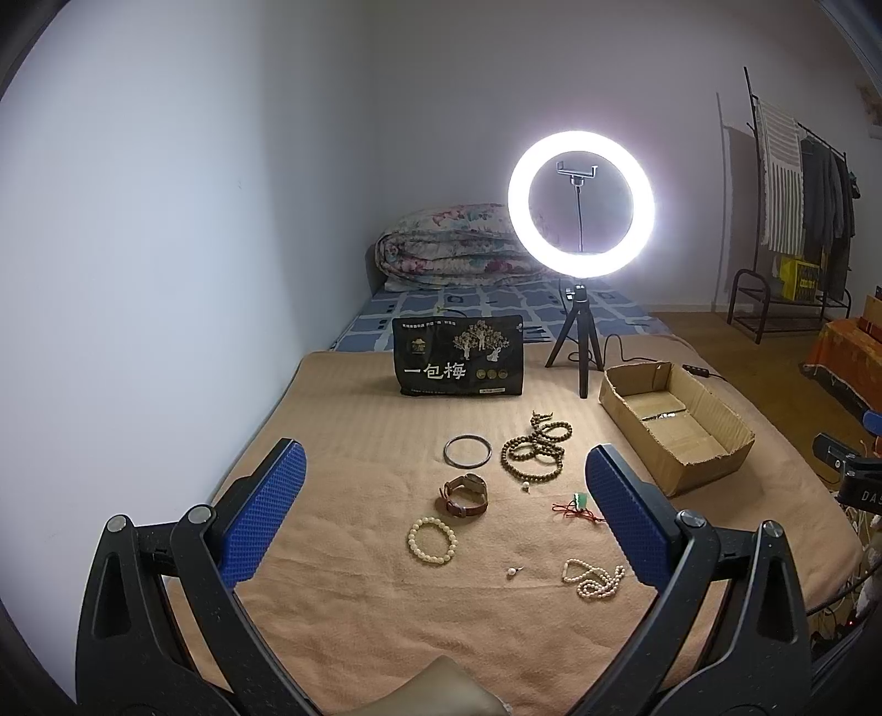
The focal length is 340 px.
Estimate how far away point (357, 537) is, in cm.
35.7
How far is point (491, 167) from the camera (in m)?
1.541
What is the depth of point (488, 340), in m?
0.602
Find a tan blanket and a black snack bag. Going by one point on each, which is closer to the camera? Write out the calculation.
Tan blanket: pixel (353, 615), depth ≈ 26.1 cm
Black snack bag: pixel (442, 354), depth ≈ 61.9 cm
Depths: 26.1 < 61.9
Closer to the camera: tan blanket
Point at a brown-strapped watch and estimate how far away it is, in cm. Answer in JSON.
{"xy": [469, 481], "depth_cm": 41.6}
